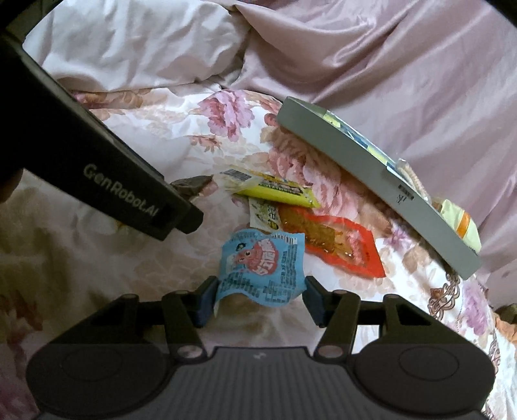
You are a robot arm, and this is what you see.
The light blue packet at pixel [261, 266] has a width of 5 centimetres.
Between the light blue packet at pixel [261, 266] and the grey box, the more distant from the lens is the grey box.
